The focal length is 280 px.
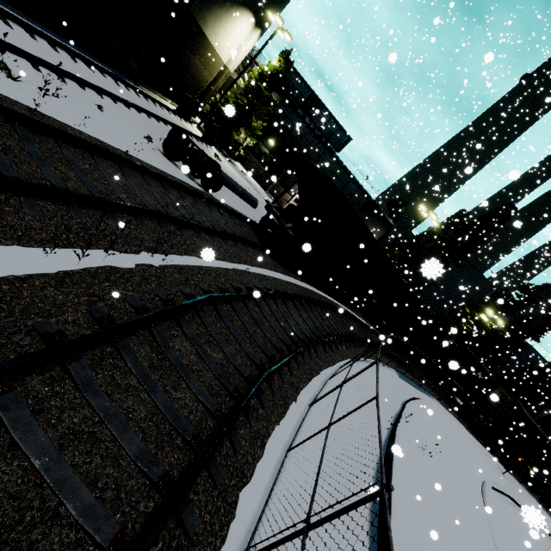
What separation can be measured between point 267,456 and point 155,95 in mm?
22324

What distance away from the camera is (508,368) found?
45.2 m

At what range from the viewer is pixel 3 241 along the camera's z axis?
3.70m

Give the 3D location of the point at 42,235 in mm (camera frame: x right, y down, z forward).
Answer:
(-3566, -613, 4219)

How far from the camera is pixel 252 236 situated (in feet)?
43.2

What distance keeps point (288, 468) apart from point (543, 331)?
43488 mm

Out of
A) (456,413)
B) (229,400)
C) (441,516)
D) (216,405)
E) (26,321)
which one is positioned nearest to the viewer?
(26,321)

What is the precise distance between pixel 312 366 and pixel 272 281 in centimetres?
380

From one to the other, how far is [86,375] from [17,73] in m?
8.26

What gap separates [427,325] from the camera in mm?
25984

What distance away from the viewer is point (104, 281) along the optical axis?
454 cm

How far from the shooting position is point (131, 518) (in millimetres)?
2717

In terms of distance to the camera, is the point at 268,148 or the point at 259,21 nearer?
the point at 259,21

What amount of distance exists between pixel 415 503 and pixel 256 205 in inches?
647

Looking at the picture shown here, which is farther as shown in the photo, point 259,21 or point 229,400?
point 259,21

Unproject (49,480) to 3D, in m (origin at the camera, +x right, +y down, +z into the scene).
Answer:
(-2.01, 1.83, 2.45)

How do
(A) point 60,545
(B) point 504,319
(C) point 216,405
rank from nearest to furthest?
(A) point 60,545 → (C) point 216,405 → (B) point 504,319

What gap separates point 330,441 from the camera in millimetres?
6660

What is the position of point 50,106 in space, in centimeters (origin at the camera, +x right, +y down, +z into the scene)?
(-579, -435, 709)

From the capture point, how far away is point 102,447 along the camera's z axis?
9.66ft

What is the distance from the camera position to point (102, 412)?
3133mm

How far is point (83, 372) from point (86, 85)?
10.8 meters

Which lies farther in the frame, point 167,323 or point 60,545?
point 167,323
